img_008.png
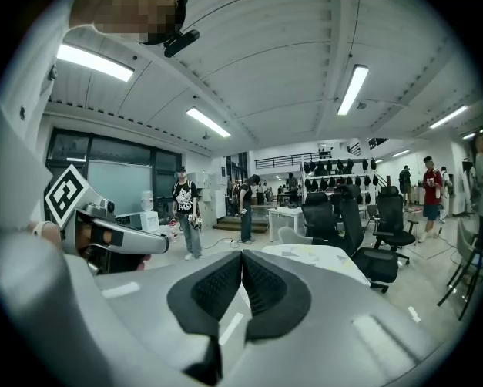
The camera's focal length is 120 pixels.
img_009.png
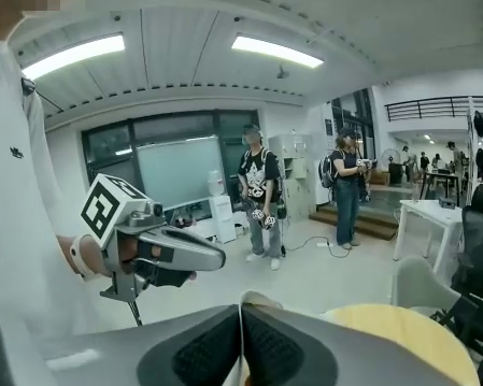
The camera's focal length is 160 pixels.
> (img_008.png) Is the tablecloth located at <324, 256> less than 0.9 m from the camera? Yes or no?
Yes.
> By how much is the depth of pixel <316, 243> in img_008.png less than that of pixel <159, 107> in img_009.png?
1.71 m.
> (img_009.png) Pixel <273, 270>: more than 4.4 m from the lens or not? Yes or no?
No.
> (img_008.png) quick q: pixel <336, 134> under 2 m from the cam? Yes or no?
No.
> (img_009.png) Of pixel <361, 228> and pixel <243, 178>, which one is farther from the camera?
Pixel <361, 228>.
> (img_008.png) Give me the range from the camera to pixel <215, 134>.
3.18 m.
